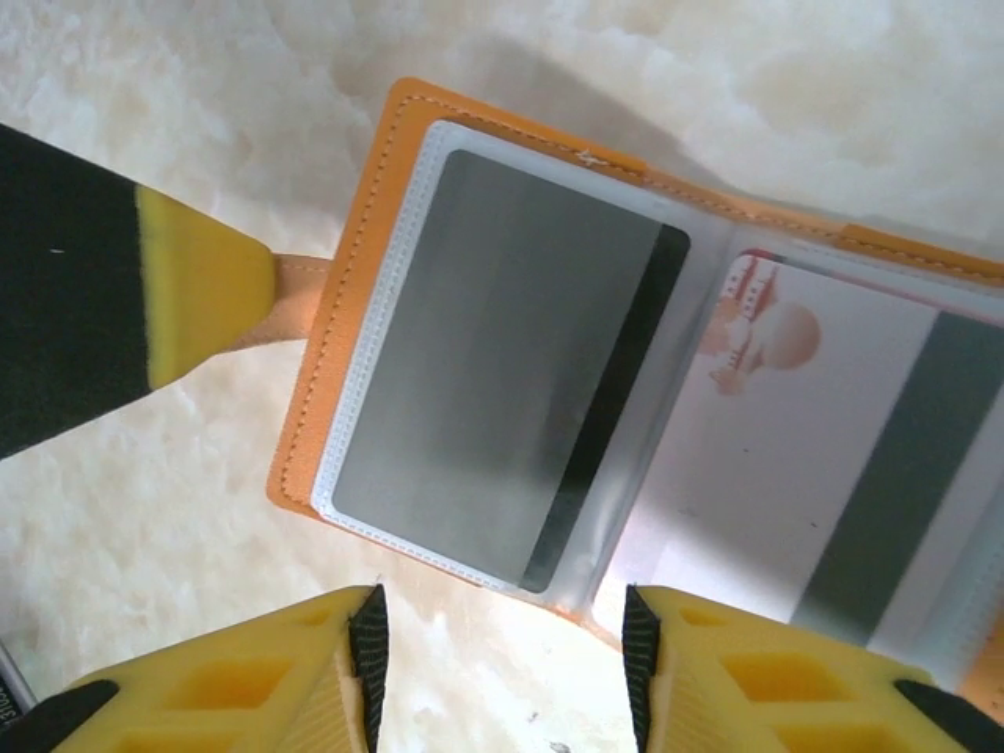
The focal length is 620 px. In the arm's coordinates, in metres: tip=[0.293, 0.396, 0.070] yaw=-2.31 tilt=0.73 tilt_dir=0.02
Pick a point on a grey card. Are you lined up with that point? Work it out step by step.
Grey card: pixel (502, 361)
Going straight down, the gripper lands at: (618, 555)
Gap right in the image ≈ -0.019 m
Gap up in the image ≈ 0.042 m
Image right, in the arm's axes = (cos(yaw), sin(yaw)) = (cos(-2.31), sin(-2.31)) = (-0.674, -0.739)
Image up, in the arm's axes = (-sin(yaw), cos(yaw)) = (0.739, -0.674)
Move = gap right × image right + gap up × image up = -0.019 × (-0.674, -0.739) + 0.042 × (0.739, -0.674) = (0.044, -0.014) m
New position = tip + move = (0.293, 0.396) + (0.044, -0.014) = (0.337, 0.382) m
Length of the move = √(0.044² + (-0.014)²) = 0.046 m
Lined up (within 0.02 m)? 0.046 ≥ 0.02, so no
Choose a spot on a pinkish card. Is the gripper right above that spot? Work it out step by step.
Pinkish card: pixel (755, 455)
Going straight down, the gripper lands at: (618, 555)
Gap right in the image ≈ 0.029 m
Gap up in the image ≈ 0.022 m
Image right, in the arm's axes = (cos(yaw), sin(yaw)) = (cos(-2.31), sin(-2.31)) = (-0.674, -0.739)
Image up, in the arm's axes = (-sin(yaw), cos(yaw)) = (0.739, -0.674)
Move = gap right × image right + gap up × image up = 0.029 × (-0.674, -0.739) + 0.022 × (0.739, -0.674) = (-0.003, -0.036) m
New position = tip + move = (0.293, 0.396) + (-0.003, -0.036) = (0.290, 0.360) m
Length of the move = √((-0.003)² + (-0.036)²) = 0.036 m
Lined up (within 0.02 m)? 0.036 ≥ 0.02, so no
